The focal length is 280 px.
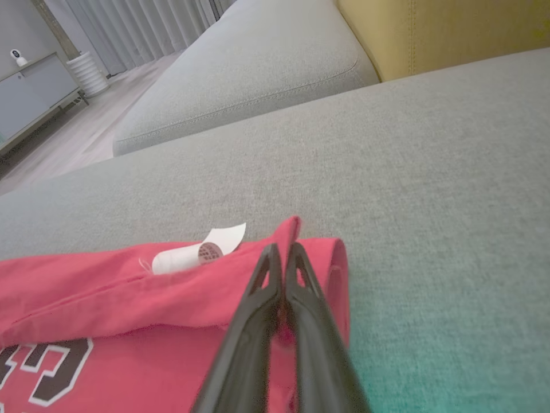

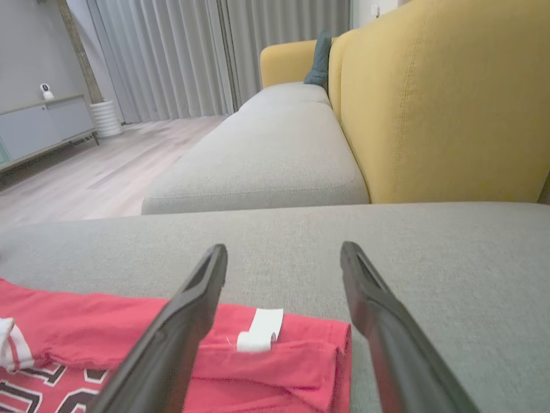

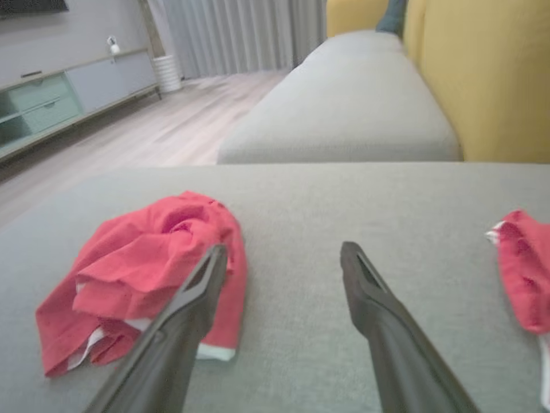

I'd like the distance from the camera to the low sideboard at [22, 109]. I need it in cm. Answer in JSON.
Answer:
{"estimate_cm": 187}
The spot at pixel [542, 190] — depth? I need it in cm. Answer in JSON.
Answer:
{"estimate_cm": 31}
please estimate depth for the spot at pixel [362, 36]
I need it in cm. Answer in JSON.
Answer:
{"estimate_cm": 201}
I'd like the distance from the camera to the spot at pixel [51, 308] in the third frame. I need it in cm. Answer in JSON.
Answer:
{"estimate_cm": 23}
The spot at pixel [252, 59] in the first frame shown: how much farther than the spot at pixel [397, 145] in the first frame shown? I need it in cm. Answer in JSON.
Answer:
{"estimate_cm": 38}
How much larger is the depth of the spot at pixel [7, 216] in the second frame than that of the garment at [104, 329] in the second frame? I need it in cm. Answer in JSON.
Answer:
{"estimate_cm": 133}
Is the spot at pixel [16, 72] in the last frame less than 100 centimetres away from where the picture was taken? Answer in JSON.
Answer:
{"estimate": false}
